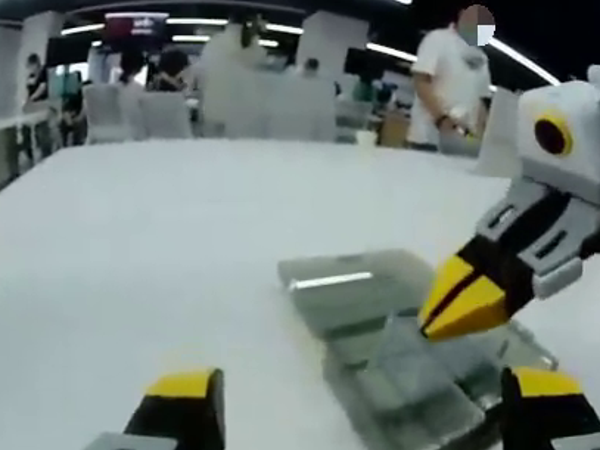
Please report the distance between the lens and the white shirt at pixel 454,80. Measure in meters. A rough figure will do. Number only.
1.37
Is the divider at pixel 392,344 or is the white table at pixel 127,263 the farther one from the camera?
white table
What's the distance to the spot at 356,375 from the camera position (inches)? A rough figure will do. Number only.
7
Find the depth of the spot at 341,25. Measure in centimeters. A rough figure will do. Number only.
434
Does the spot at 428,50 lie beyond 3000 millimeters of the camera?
no
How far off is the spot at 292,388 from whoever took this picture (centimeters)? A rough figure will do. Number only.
22
